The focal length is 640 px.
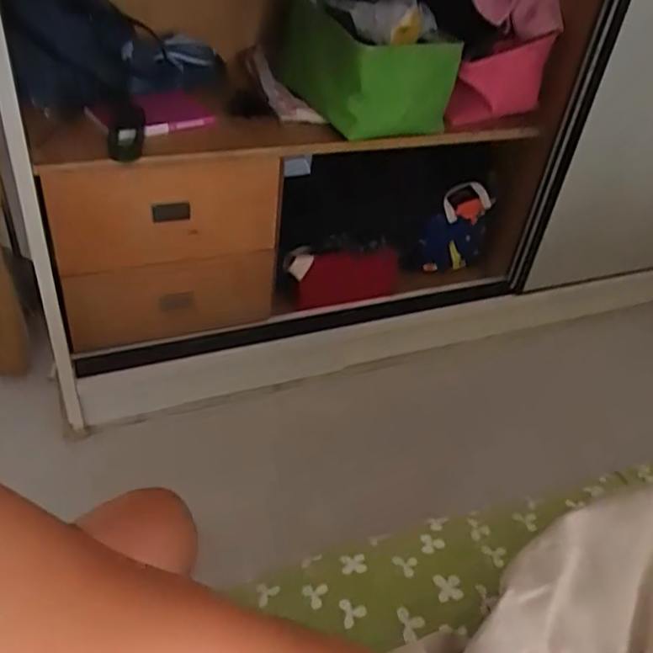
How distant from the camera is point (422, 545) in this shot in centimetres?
62.2

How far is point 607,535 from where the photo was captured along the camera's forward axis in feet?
1.816

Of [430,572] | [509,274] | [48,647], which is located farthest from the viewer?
[509,274]

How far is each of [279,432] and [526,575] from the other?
3.335ft

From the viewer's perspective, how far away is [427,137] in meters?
1.365

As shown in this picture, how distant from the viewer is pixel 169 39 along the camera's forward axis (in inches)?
51.82

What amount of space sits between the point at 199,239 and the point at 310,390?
461 millimetres

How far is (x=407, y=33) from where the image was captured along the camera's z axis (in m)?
1.257

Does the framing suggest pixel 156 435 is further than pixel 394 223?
No

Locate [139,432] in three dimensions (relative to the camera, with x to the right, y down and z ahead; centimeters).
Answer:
(-40.2, 22.7, 138.0)

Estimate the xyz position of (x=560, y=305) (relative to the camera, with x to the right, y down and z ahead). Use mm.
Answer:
(609, -54, 1670)

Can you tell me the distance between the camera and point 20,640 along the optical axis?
0.754ft

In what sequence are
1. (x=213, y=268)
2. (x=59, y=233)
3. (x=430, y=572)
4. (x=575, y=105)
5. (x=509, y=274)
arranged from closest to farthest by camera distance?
1. (x=430, y=572)
2. (x=59, y=233)
3. (x=213, y=268)
4. (x=575, y=105)
5. (x=509, y=274)

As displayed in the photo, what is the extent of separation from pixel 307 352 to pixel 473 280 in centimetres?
49.6

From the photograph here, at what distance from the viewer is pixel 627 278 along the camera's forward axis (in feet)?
5.857

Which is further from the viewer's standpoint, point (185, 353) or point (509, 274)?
point (509, 274)

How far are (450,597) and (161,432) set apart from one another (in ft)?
3.079

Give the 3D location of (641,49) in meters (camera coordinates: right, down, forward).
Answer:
(0.649, -0.571, 1.323)

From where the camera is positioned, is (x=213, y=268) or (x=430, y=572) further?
(x=213, y=268)

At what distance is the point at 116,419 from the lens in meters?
1.349

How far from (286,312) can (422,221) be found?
404mm

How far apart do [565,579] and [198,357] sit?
97.6 cm

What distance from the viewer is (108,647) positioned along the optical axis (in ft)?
0.814
